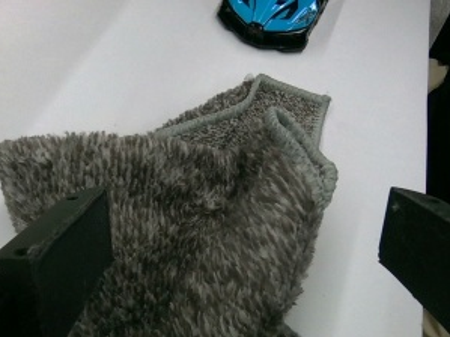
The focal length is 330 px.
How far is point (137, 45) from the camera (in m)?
0.219
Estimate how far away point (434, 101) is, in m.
0.328
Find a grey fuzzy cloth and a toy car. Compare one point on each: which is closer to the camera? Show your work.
Grey fuzzy cloth: pixel (220, 182), depth ≈ 14.6 cm
Toy car: pixel (273, 24), depth ≈ 21.3 cm
Compare the depths: 14.6 < 21.3
Answer: grey fuzzy cloth
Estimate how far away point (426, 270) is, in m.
0.079
